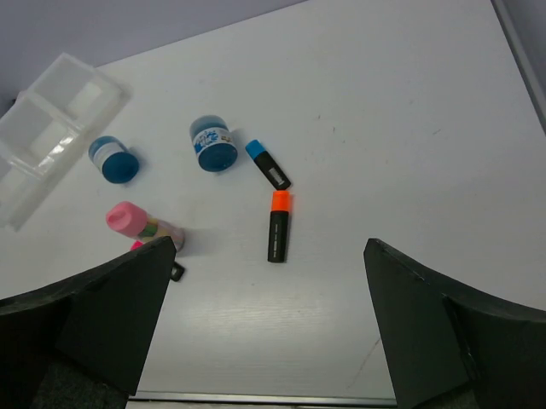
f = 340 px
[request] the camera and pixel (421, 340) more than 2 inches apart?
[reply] yes
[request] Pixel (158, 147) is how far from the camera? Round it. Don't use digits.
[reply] twenty-five inches
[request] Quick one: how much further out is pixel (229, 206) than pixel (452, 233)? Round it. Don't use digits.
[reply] five inches
